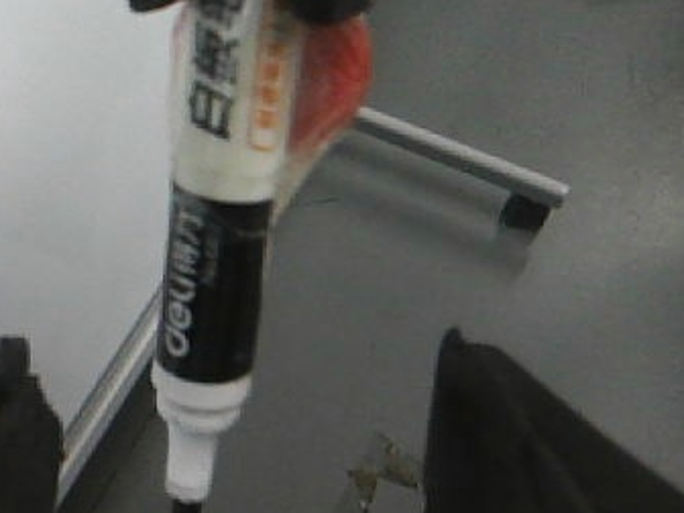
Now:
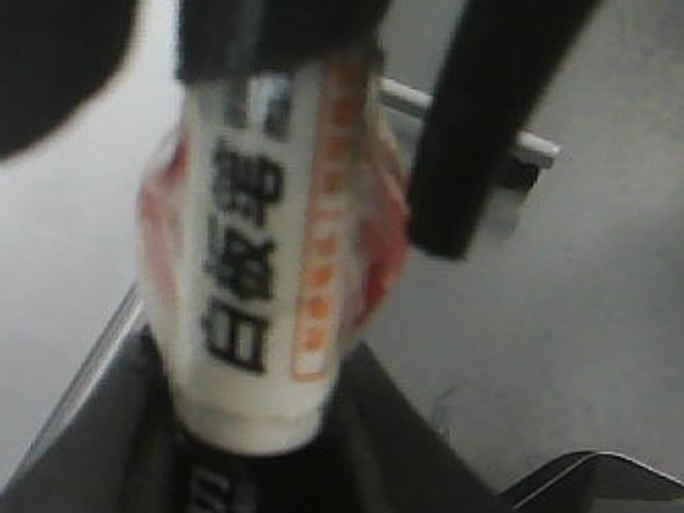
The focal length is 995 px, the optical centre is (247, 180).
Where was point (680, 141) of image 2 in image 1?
out of view
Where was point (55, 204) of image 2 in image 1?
[68, 232]
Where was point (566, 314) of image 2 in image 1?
[576, 354]
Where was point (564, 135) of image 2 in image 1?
[574, 175]
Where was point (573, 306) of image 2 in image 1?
[582, 346]
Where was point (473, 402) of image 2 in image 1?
hidden
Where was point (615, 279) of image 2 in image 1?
[625, 320]
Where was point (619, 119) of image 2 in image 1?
[628, 160]
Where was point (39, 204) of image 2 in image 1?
[52, 232]
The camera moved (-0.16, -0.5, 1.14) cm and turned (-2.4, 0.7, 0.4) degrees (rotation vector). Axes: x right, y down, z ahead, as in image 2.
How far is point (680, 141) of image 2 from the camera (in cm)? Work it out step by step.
Match in image 1: out of view, so can't triangulate
Depth: about 135.0 cm
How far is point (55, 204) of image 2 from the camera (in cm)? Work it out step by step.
Match in image 1: (68, 232)
Lens distortion: small
With the camera's turn undone = (68, 232) rotated by (2.4, -0.7, -0.4) degrees = (56, 192)
Shift in y = 192 - 204 = -12 px
Pixels from centre = 192 - 180 = 12 px
Depth = (focal length * move down - pixels from centre * move ahead) / shift = (995 * (-0.5) - 12 * 1.14) / (-12) = (-497.5 - 13.68) / (-12) = -511.18 / (-12) = 42.6 cm
